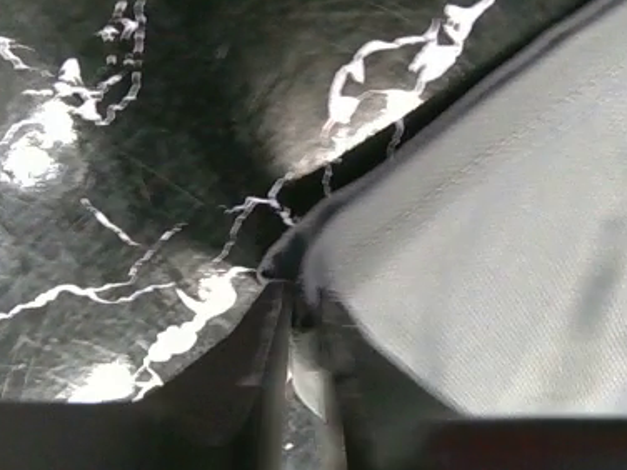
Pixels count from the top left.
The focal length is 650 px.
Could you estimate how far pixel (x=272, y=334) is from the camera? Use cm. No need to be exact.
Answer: 12 centimetres
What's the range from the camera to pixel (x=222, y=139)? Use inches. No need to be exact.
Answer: 5 inches
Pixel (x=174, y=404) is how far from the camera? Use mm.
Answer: 81 millimetres
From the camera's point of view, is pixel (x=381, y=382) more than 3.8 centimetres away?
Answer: yes
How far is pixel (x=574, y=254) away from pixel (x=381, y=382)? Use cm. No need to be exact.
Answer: 10 centimetres
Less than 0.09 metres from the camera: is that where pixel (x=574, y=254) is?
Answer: no
